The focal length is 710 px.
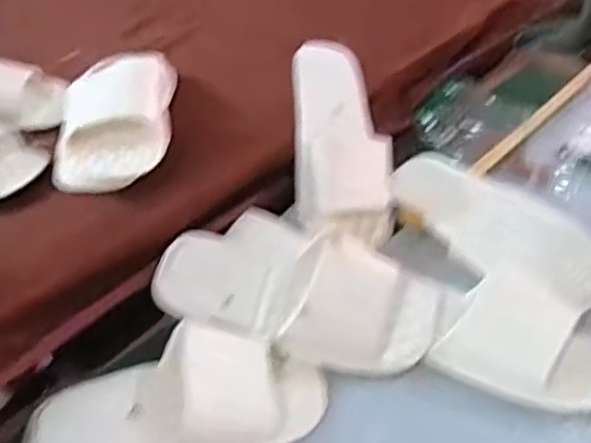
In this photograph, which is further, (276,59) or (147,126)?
(276,59)

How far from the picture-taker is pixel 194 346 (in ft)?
1.794

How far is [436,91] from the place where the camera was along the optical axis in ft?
2.901

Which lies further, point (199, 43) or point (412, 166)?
point (199, 43)

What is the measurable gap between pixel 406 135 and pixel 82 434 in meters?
0.497

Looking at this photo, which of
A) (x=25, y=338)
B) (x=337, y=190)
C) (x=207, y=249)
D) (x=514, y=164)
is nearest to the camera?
(x=25, y=338)

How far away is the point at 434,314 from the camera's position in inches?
24.78

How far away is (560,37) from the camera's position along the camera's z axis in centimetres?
219.3

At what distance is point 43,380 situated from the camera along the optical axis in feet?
1.930

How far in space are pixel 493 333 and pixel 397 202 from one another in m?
0.193

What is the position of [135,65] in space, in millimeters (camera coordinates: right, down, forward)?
(-151, -147, 667)

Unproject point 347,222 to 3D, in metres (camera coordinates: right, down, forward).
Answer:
(0.052, 0.001, 0.710)

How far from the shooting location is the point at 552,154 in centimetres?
85.0

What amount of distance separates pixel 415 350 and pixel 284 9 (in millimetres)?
581

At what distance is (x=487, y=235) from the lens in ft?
2.242

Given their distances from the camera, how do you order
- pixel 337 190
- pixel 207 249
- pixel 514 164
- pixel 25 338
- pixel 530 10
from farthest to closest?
pixel 530 10, pixel 514 164, pixel 337 190, pixel 207 249, pixel 25 338

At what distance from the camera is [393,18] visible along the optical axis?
100.7 cm

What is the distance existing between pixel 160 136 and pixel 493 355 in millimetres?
344

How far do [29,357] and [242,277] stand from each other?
0.611ft

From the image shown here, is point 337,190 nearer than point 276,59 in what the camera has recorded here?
Yes

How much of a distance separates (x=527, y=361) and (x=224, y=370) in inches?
9.29

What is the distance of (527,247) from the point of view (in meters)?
0.660

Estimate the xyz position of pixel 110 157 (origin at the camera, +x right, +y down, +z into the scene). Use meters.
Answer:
(-0.162, -0.056, 0.619)
